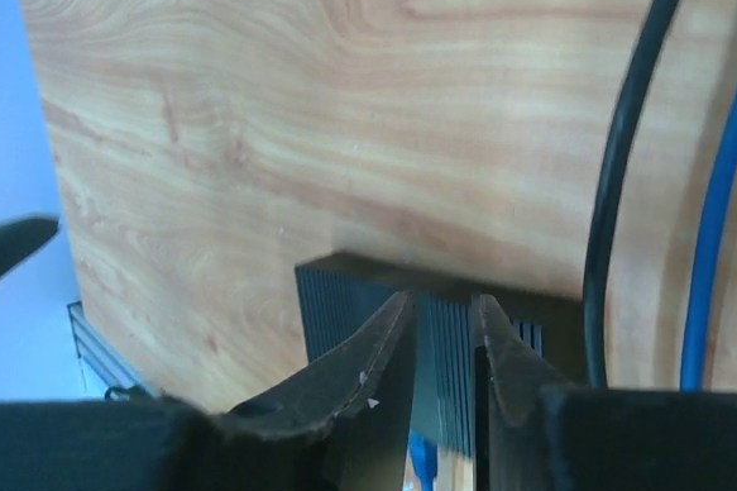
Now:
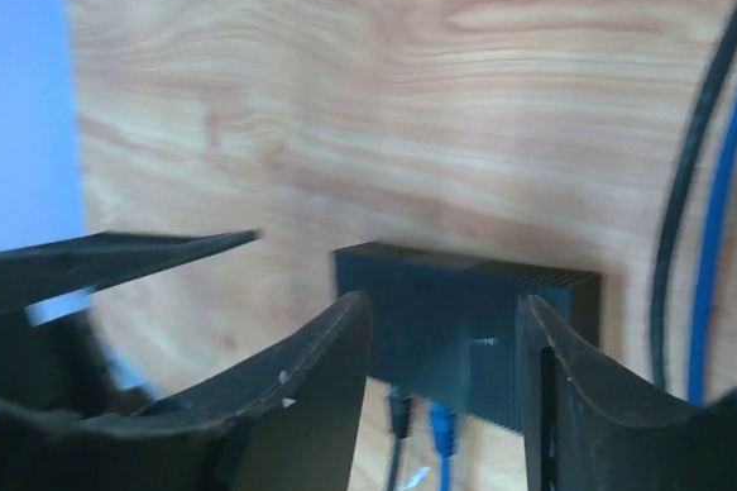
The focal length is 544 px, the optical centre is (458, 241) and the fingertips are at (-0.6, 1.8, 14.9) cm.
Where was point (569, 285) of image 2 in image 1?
[548, 313]
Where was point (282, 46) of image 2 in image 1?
[232, 32]
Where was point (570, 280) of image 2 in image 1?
[550, 307]
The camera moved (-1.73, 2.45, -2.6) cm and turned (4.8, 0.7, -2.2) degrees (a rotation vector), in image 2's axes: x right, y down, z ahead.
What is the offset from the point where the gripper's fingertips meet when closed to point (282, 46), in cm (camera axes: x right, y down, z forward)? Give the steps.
Match in image 1: (232, 32)
Lens distortion: small
With the camera's turn undone = (232, 32) rotated by (-4.8, -0.7, 2.2) degrees = (238, 74)
Disparity in x = 238 - 282 = -44 px
Pixels from centre = 238 - 458 = -220 px
Depth = (focal length * move right - pixels from centre * move ahead) / disparity = (544 * (-1.73) - (-220) * (-2.6)) / (-44) = (-941.12 - 572) / (-44) = -1513.12 / (-44) = 34.4 cm
Right of the camera = (x - centre x) * depth / focal length = (282 - 458) * 34.4 / 544 = -11.1 cm
Down from the camera = (y - centre y) * depth / focal length = (46 - 241) * 34.4 / 544 = -12.3 cm
From the fingertips = (right, down, depth) - fingertips = (-11.1, -12.3, 34.4) - (-0.6, 1.8, 14.9) = (-10.5, -14.1, 19.5) cm
Is that point where the fingertips would close? no
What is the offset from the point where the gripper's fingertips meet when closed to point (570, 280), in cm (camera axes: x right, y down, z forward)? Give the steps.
Match in image 1: (550, 307)
Lens distortion: small
With the camera's turn undone = (550, 307) rotated by (-4.8, -0.7, 2.2) degrees = (541, 357)
Disparity in y = 357 - 280 = 77 px
Pixels from centre = 357 - 241 = 116 px
Depth = (focal length * move down - pixels from centre * move ahead) / disparity = (544 * 2.45 - 116 * (-2.6)) / 77 = (1332.8 - (-301.6)) / 77 = 1634.4 / 77 = 21.2 cm
Right of the camera = (x - centre x) * depth / focal length = (570 - 458) * 21.2 / 544 = 4.4 cm
Down from the camera = (y - centre y) * depth / focal length = (280 - 241) * 21.2 / 544 = 1.5 cm
From the fingertips = (right, down, depth) - fingertips = (4.4, 1.5, 21.2) - (-0.6, 1.8, 14.9) = (5.0, -0.3, 6.3) cm
Is that point where the fingertips would close? no
